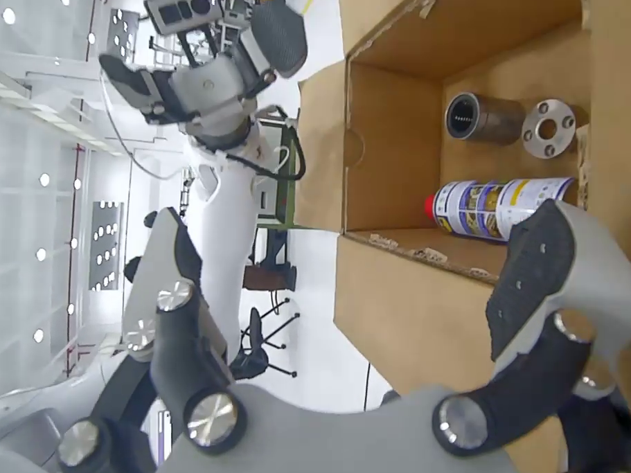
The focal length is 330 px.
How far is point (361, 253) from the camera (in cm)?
37.6
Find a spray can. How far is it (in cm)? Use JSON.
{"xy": [462, 206], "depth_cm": 35.6}
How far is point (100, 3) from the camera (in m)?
6.16
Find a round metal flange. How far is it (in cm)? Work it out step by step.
Location: (548, 130)
Endpoints: (549, 99), (549, 158)
Apparent span = 158 − 99 = 59 px
Actual span ≈ 5.7 cm
Depth = focal length × actual span ÷ apparent span = 330 × 5.7 ÷ 59 = 31.9 cm
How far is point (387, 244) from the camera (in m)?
0.34
